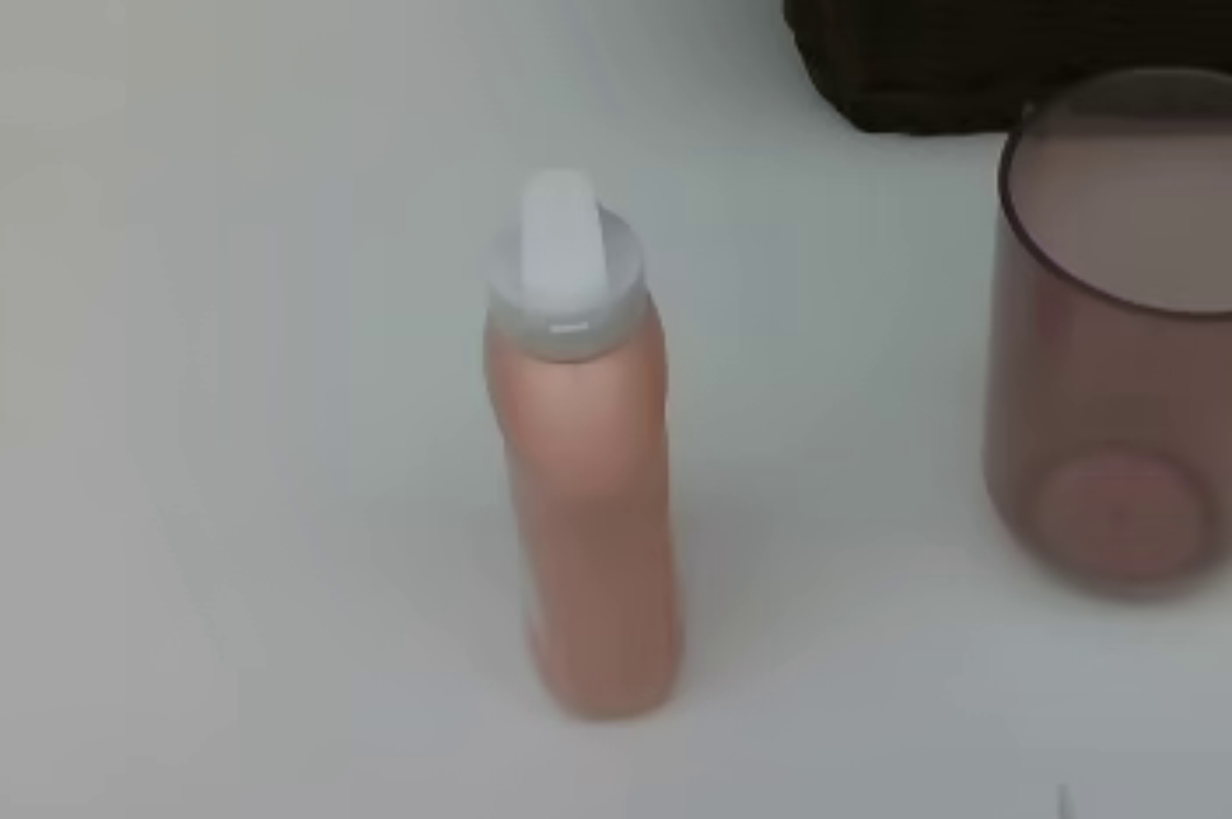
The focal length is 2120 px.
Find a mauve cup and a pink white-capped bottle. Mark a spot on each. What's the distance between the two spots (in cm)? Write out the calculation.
Mauve cup: pixel (1163, 330), depth ≈ 38.3 cm
Pink white-capped bottle: pixel (586, 474), depth ≈ 38.3 cm
Gap across the image ≈ 10.7 cm
Depth gap = 38.3 - 38.3 = 0.0 cm
Distance = sqrt(gap across the image^2 + depth gap^2) = sqrt(10.7^2 + 0.0^2) = 10.7 cm
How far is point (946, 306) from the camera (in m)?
0.517
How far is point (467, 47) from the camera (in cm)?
58.0
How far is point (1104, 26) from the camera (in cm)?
51.9
